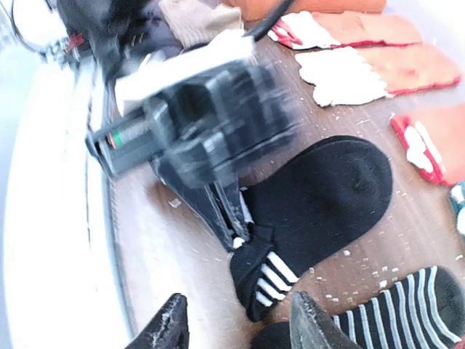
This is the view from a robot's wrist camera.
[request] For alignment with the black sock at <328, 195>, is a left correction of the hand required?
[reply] No
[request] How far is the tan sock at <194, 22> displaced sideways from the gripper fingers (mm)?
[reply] 59 millimeters to the left
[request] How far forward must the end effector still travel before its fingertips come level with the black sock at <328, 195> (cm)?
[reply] 9.4 centimeters
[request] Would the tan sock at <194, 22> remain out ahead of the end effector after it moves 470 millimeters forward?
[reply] No
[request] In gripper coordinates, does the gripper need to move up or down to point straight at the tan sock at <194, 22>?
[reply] Up
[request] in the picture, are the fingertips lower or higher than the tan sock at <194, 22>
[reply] Lower
